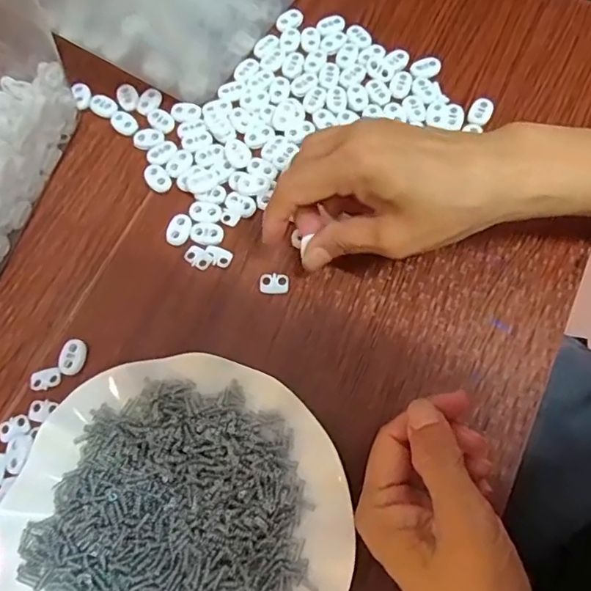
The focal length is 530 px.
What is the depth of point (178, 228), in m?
0.360
